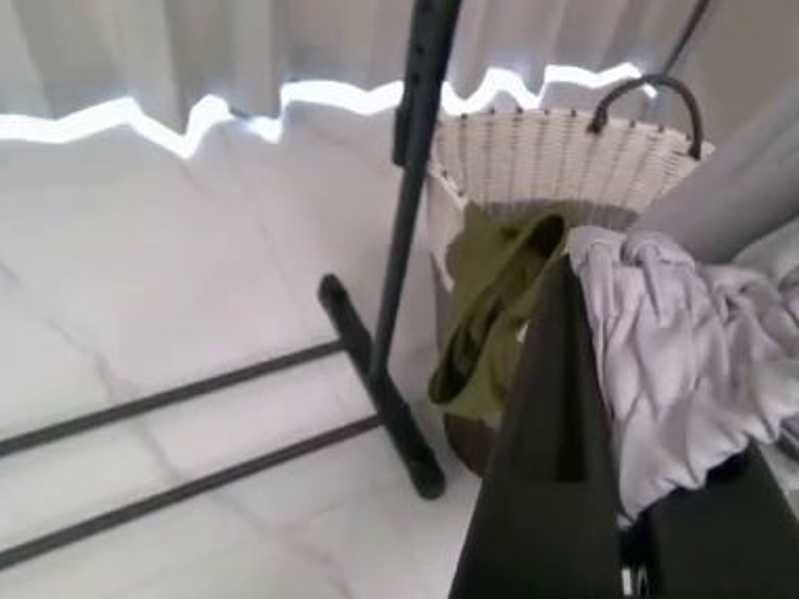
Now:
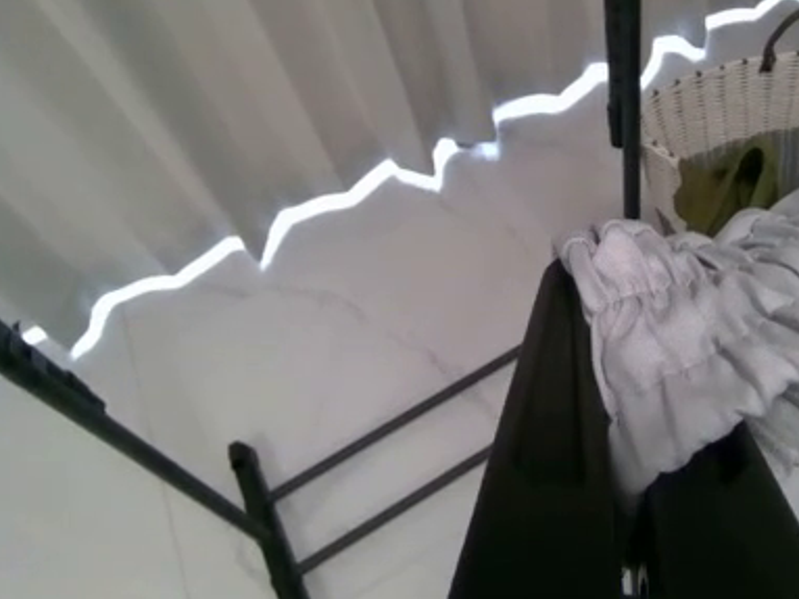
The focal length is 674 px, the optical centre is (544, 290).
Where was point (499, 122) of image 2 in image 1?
[288, 100]
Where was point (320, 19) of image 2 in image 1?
out of view
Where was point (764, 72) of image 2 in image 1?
[591, 132]
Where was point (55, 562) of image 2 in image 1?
out of view
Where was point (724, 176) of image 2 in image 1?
[514, 237]
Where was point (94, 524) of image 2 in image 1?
out of view
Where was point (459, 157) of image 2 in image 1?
[227, 125]
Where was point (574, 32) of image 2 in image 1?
[404, 29]
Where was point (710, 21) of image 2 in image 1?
[550, 73]
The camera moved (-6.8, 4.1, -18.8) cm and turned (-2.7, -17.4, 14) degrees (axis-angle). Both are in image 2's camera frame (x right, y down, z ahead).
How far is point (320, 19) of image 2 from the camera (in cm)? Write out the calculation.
In image 1: out of view, so can't triangulate
Depth by eye ≈ 123.8 cm
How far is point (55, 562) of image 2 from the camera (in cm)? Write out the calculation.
In image 1: out of view, so can't triangulate
Depth by eye ≈ 109.2 cm
